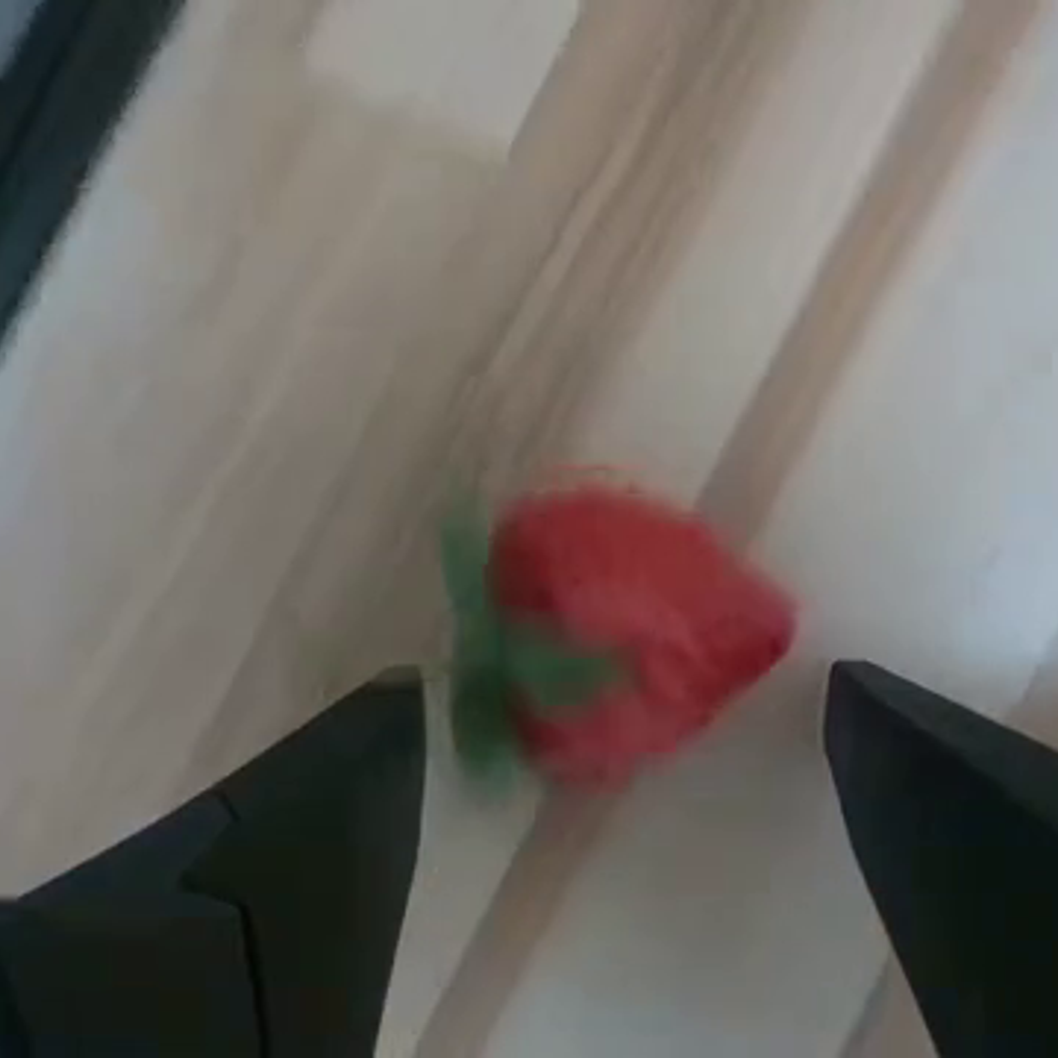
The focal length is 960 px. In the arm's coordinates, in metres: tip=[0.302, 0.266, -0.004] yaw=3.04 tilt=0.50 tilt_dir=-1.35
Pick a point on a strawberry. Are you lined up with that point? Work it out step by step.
Strawberry: pixel (624, 621)
Where the gripper would land: (633, 697)
Gap right in the picture ~ -0.001 m
Gap up in the picture ~ 0.008 m
Picture right, in the arm's axes = (cos(yaw), sin(yaw)) = (cos(3.04), sin(3.04)) = (-0.995, 0.101)
Picture up, in the arm's axes = (-sin(yaw), cos(yaw)) = (-0.101, -0.995)
Move = gap right * picture right + gap up * picture up = -0.001 * (-0.995, 0.101) + 0.008 * (-0.101, -0.995) = (0.000, -0.008) m
New position = tip + move = (0.302, 0.266) + (0.000, -0.008) = (0.302, 0.258) m
Length of the move = sqrt(0.000**2 + (-0.008)**2) = 0.008 m
Lined up (within 0.02 m)? 0.008 < 0.02, so yes
